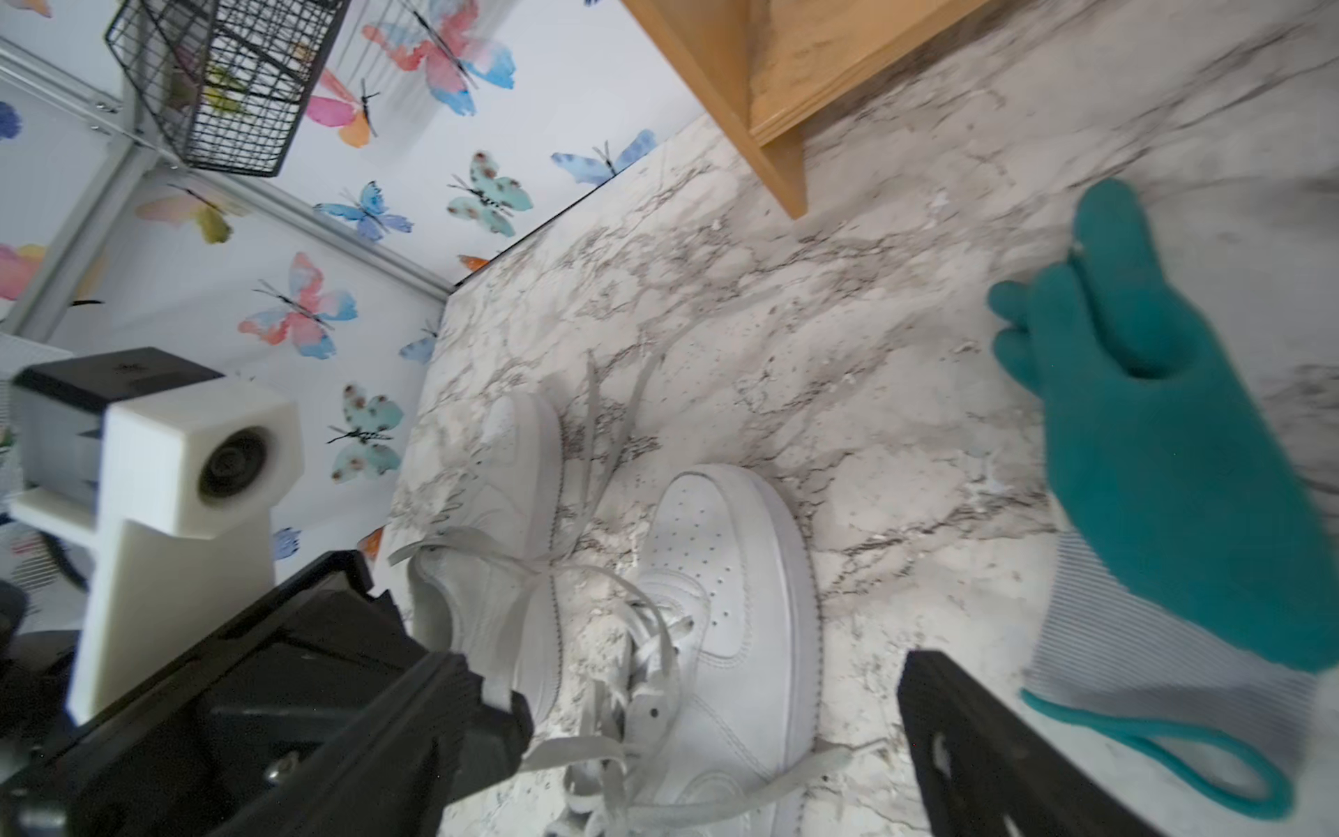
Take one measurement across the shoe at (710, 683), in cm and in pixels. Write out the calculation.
Actual size ≈ 11.8 cm
Opposite edges: (626, 640), (851, 757)
Size in the image = √((851 - 626)² + (757 - 640)²) = 254 px
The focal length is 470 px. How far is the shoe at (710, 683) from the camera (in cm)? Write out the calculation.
Distance from the camera = focal length · actual size / size in the image = 470 · 11.8 / 254 = 21.8 cm
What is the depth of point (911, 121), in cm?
30.4
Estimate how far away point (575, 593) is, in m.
0.38
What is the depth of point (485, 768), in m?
0.13
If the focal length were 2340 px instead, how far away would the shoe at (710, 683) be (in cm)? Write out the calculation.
Distance from the camera = focal length · actual size / size in the image = 2340 · 11.8 / 254 = 108.7 cm
